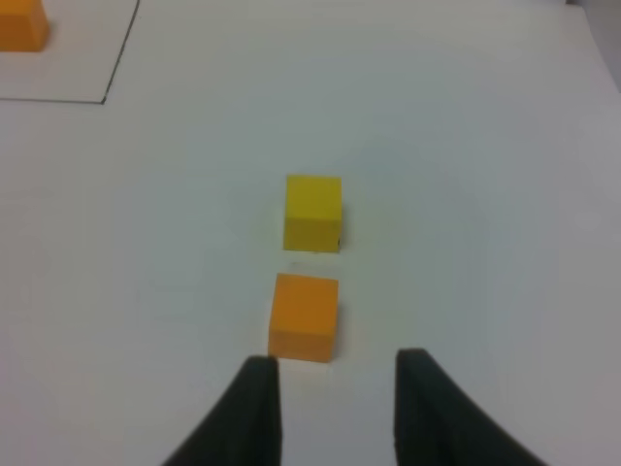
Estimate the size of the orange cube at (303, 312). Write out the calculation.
Actual size ~ 5.4 cm
Endpoints: (299, 359), (307, 277)
Size in pixels = sqrt((307 - 299)**2 + (359 - 277)**2) = 82 px
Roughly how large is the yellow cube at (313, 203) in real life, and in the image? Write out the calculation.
Actual size ~ 5.5 cm
Endpoints: (312, 250), (315, 176)
Size in pixels = sqrt((315 - 312)**2 + (250 - 176)**2) = 74 px
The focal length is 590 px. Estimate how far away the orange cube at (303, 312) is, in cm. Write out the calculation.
Depth = focal length * actual size / size in pixels = 590 * 5.4 / 82 = 38.9 cm
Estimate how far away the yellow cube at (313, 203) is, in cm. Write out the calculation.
Depth = focal length * actual size / size in pixels = 590 * 5.5 / 74 = 43.9 cm
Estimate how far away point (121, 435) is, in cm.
35.1
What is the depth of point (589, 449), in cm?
36.5
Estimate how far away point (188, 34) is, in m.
0.603
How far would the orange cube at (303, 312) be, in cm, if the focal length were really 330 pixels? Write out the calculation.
Depth = focal length * actual size / size in pixels = 330 * 5.4 / 82 = 21.7 cm
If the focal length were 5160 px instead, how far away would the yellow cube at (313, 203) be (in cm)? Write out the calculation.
Depth = focal length * actual size / size in pixels = 5160 * 5.5 / 74 = 383.5 cm
